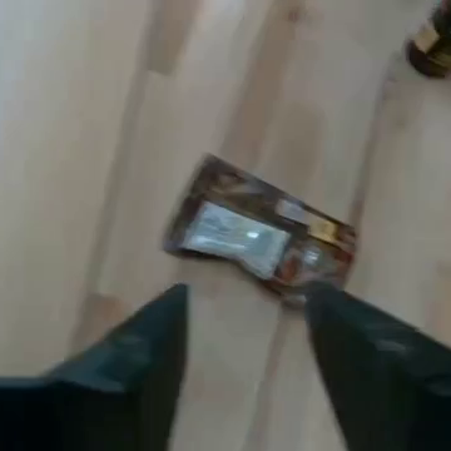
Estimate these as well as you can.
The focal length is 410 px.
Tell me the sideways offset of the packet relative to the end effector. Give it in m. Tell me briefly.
0.028 metres to the right, approximately.
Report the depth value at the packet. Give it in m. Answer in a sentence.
I'd say 0.292 metres.
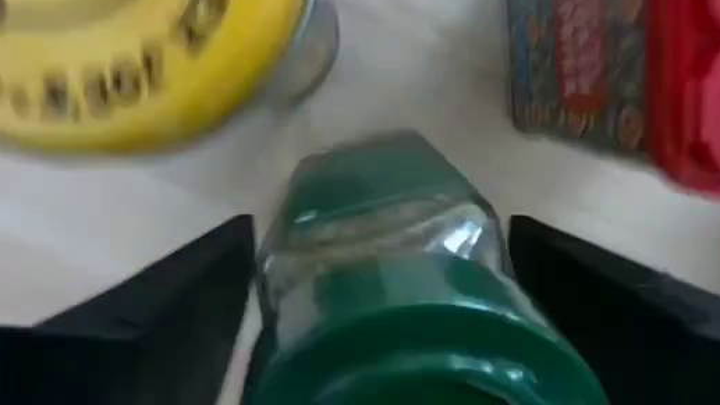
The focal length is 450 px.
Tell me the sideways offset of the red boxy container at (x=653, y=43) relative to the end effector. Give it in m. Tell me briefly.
0.043 metres to the right, approximately.
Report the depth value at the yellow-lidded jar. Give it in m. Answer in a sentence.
I'd say 0.045 metres.
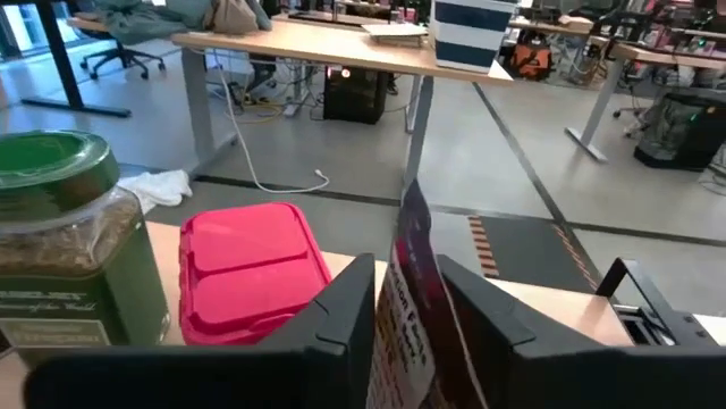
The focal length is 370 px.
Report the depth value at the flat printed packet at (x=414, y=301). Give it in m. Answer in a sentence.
I'd say 0.086 metres.
